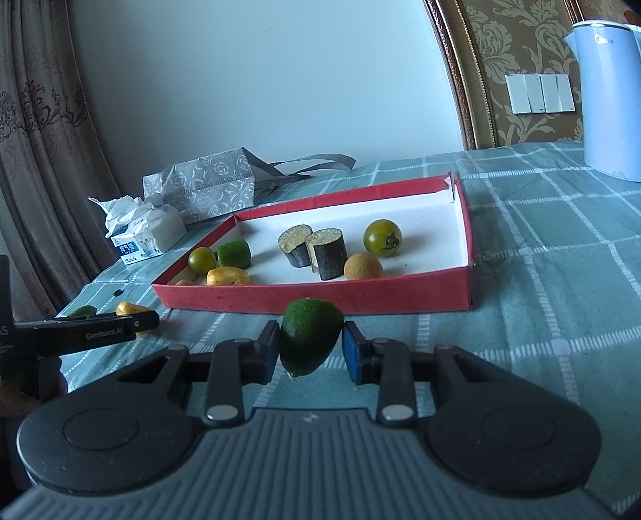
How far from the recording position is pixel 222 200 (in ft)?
1.845

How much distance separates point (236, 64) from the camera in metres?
0.705

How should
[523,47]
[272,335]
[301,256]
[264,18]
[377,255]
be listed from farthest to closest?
[264,18] > [523,47] > [301,256] > [377,255] > [272,335]

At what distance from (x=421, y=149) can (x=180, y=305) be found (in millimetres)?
653

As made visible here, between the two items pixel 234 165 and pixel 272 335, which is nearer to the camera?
pixel 272 335

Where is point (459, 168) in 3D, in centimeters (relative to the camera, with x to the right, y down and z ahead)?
(24.2, -13.9, 42.4)

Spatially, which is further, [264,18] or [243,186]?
[264,18]

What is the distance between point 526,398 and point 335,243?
211mm

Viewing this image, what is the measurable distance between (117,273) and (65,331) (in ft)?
1.407

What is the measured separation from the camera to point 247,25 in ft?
2.076

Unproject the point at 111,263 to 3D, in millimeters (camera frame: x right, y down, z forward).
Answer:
(-746, 33, 952)

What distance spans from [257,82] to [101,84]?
74.9 cm

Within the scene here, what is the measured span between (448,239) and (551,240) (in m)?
0.103

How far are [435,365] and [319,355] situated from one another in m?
0.054

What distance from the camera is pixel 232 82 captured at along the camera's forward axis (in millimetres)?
737

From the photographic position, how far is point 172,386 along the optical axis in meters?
0.065

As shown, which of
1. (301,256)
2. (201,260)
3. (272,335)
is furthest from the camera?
(201,260)

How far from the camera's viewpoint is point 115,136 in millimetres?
954

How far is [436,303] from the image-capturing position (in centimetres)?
18.1

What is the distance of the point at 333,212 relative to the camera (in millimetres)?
381

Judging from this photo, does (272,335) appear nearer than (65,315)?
Yes

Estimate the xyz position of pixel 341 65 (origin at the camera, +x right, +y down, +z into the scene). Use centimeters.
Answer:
(8.0, -47.2, 63.4)

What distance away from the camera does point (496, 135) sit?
52.3 centimetres
